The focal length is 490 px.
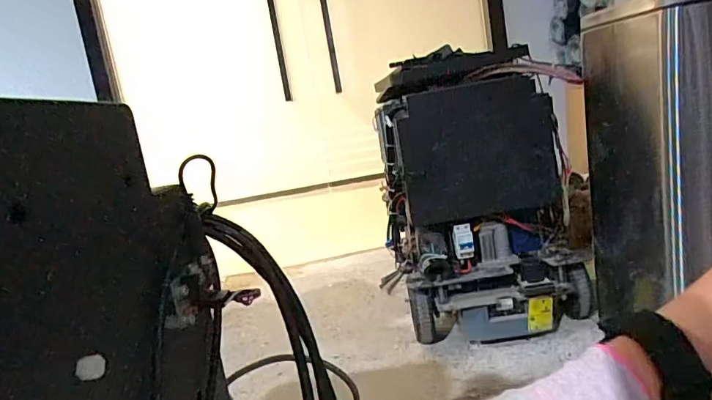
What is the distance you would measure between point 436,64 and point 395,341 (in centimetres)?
71.5

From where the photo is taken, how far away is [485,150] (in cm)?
115.8

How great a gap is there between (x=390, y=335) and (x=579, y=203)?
2.864 feet

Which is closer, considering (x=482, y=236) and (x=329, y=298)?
(x=482, y=236)

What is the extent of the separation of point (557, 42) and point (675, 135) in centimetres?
119.6

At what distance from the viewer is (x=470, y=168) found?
118.4cm

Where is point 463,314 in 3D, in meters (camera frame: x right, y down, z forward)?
(0.247, 0.263, 1.131)

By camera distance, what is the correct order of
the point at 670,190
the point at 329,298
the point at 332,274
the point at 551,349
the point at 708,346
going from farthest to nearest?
the point at 332,274
the point at 329,298
the point at 551,349
the point at 670,190
the point at 708,346

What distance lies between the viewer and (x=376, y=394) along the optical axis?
1.04 m

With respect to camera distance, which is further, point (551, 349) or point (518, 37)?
point (518, 37)

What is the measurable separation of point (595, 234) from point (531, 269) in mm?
164

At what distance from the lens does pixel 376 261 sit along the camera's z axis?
1970mm

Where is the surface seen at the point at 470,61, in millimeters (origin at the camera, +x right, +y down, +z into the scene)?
(284, -342, 1218)

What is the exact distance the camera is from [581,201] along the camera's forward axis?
5.645 ft

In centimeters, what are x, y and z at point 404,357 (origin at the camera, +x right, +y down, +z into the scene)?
(11.7, 37.7, 118.1)

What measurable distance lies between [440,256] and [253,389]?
0.53m

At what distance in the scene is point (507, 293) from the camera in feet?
3.75

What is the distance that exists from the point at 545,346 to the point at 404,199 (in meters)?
0.47

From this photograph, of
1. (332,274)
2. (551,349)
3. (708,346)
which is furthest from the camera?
(332,274)

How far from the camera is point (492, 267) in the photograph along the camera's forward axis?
116.8 centimetres

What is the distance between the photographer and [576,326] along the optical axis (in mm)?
1169

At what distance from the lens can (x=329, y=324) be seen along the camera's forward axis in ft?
4.74
